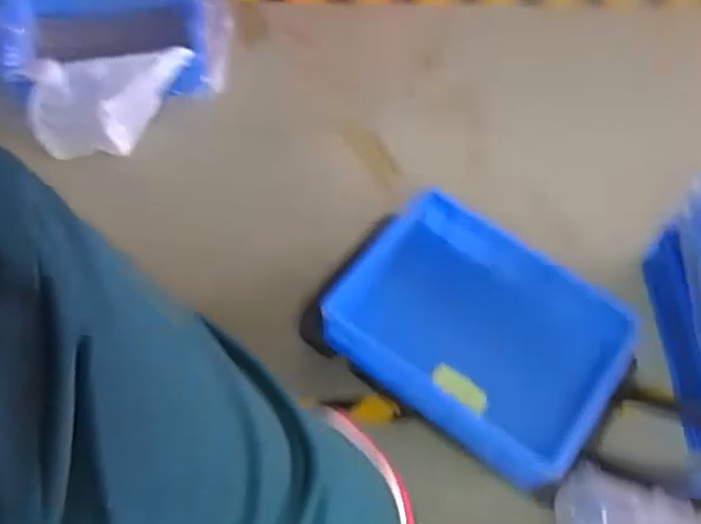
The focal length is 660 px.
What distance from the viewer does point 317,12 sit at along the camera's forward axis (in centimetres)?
155.6

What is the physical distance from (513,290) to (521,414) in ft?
0.64

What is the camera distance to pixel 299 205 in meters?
1.41

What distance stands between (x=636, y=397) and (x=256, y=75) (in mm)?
1073

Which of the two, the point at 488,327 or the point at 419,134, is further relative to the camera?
the point at 419,134

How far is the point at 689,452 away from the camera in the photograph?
102.8 centimetres

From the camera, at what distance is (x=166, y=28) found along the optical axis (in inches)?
58.09

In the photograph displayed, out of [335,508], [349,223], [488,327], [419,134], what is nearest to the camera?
[335,508]

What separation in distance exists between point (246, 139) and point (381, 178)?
301 millimetres

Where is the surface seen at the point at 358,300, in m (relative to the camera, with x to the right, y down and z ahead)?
(0.013, 0.064, 1.108)

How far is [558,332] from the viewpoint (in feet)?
3.32

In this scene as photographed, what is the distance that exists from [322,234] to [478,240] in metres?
0.42

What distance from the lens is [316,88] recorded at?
1.57 metres

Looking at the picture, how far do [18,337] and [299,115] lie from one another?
1.50m

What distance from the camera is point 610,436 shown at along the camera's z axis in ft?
3.46

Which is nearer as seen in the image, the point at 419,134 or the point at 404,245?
the point at 404,245

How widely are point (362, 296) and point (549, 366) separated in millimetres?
318

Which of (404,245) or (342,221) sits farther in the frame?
(342,221)

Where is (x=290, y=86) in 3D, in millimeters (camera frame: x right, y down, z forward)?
(-144, -418, 1566)

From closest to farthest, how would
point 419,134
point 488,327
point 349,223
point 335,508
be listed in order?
point 335,508
point 488,327
point 349,223
point 419,134

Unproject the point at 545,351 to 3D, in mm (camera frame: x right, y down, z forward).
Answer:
(299, 138, 1012)

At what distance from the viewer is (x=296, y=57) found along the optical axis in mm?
1544

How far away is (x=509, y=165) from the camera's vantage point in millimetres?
1516
